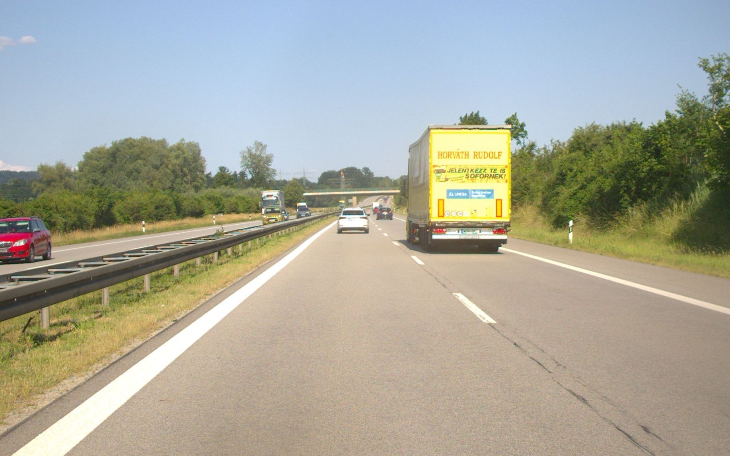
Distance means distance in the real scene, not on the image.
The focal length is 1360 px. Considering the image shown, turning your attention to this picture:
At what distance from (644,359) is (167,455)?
6.52 meters

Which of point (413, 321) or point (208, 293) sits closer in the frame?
point (413, 321)

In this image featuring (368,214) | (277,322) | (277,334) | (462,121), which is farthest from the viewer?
(368,214)

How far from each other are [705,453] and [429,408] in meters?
2.40

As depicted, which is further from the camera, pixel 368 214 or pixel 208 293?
pixel 368 214

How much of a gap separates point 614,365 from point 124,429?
17.9ft

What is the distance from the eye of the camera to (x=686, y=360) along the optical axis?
13368mm

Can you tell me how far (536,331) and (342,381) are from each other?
5.11 metres

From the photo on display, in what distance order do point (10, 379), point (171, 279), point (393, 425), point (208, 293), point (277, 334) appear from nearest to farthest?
point (393, 425)
point (10, 379)
point (277, 334)
point (208, 293)
point (171, 279)

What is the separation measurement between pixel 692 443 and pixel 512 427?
50.5 inches

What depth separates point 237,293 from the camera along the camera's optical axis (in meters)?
22.7

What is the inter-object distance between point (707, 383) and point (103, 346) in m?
6.09

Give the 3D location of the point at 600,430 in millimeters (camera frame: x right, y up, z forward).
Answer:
(1600, -1363, 9254)

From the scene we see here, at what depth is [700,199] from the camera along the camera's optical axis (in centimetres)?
5310

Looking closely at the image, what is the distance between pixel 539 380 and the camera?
11.7 meters

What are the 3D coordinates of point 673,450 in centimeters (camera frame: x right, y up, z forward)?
(192, -137, 849)

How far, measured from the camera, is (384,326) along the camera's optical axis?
1678cm

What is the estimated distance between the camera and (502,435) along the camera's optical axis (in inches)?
355

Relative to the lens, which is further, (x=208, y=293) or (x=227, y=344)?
(x=208, y=293)

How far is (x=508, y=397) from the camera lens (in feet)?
35.1

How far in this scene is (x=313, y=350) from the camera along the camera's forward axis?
1415 centimetres

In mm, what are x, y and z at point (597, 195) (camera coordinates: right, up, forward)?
(11835, 1637, 69457)

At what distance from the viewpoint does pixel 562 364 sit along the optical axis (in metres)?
13.0
